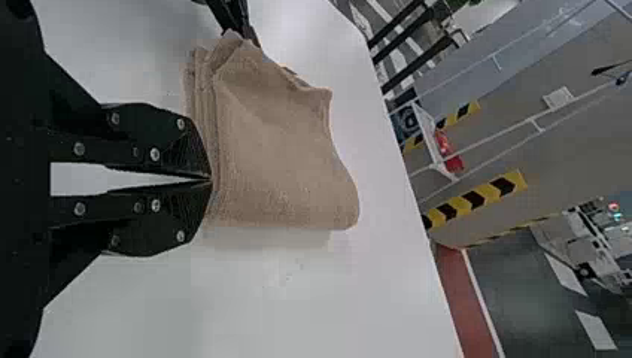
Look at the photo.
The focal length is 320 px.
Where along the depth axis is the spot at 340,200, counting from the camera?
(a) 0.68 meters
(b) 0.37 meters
b
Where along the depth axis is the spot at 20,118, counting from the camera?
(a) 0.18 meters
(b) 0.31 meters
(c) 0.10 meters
c
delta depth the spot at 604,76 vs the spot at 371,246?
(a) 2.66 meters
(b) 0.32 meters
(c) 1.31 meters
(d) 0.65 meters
c
